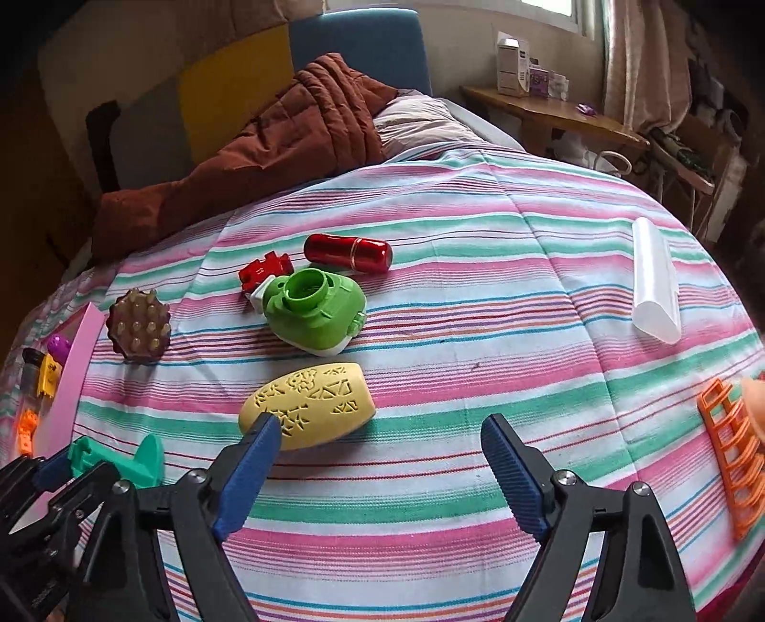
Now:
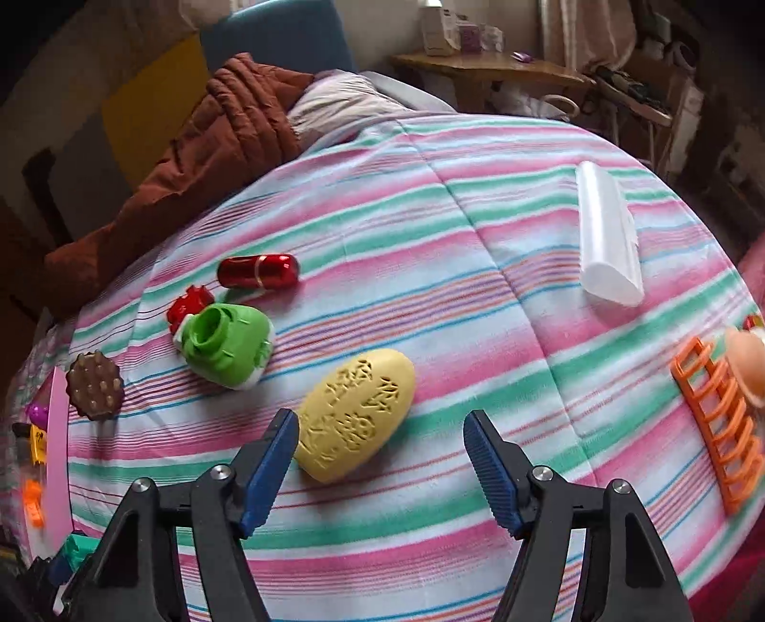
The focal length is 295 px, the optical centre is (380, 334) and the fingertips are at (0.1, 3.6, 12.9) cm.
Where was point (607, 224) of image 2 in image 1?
[657, 273]
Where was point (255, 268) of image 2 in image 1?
[351, 247]
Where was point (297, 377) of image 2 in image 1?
[384, 354]
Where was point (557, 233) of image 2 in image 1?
[614, 274]
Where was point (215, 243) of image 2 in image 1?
[297, 220]
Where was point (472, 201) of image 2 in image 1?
[545, 233]
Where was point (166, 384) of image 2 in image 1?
[225, 341]
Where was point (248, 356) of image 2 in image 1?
[344, 322]
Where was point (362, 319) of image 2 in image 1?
[450, 314]
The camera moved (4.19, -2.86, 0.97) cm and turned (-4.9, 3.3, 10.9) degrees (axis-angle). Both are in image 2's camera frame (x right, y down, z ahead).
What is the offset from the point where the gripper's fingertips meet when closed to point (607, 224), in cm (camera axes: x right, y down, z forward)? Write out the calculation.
Same point in image 1: (657, 273)
Lens distortion: too large to triangulate
Estimated depth: about 15.7 cm
Right of the camera: about 16.7 cm
Down from the camera: about -8.1 cm
From the fingertips = (right, down, depth) - fingertips = (16.7, -8.1, 15.7) - (0.1, 3.6, 12.9) = (16.6, -11.7, 2.8) cm
Would closing now pinch that exact spot? no
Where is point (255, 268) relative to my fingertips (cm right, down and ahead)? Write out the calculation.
Same point in image 1: (351, 247)
Lens distortion: too large to triangulate
Estimated depth: about 19.5 cm
Right of the camera: about -9.0 cm
Down from the camera: about -4.8 cm
From the fingertips = (right, down, depth) - fingertips = (-9.0, -4.8, 19.5) - (0.1, 3.6, 12.9) = (-9.1, -8.4, 6.6) cm
Would closing now pinch that exact spot? no
